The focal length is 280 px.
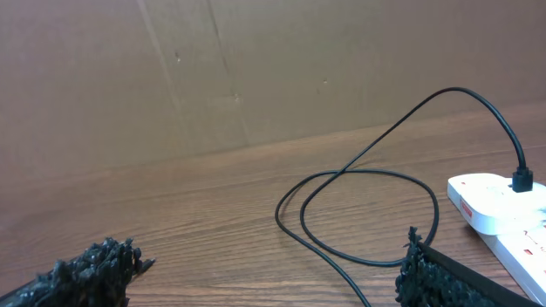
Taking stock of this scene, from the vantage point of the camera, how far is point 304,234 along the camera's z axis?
1.190 feet

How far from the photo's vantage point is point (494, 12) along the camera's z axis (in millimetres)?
495

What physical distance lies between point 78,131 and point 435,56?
0.821 m

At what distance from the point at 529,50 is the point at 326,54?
1.184ft

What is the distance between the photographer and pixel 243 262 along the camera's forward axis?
1.130 feet

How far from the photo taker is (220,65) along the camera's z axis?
0.590m

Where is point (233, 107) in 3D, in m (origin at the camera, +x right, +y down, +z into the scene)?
(-0.088, -0.101, 0.625)

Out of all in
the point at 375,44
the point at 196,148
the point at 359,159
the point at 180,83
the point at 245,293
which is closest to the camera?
the point at 245,293

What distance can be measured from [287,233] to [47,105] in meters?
0.690

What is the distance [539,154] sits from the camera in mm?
397

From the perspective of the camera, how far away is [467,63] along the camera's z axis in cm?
53.4

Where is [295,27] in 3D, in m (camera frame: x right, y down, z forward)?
(0.043, -0.242, 0.542)

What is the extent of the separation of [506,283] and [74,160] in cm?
88.3

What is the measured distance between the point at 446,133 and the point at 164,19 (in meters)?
0.581

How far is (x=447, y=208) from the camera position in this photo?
1.139 feet

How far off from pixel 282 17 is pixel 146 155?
45.8 cm

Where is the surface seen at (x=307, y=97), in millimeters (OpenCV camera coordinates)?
(72, -118, 596)

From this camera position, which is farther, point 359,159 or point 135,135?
point 135,135

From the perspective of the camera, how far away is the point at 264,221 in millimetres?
404

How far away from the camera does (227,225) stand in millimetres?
415

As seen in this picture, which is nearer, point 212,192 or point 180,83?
point 212,192

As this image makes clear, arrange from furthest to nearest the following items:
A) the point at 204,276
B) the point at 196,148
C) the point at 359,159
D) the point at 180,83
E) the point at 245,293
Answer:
the point at 196,148
the point at 180,83
the point at 359,159
the point at 204,276
the point at 245,293

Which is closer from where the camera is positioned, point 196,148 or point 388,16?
point 388,16
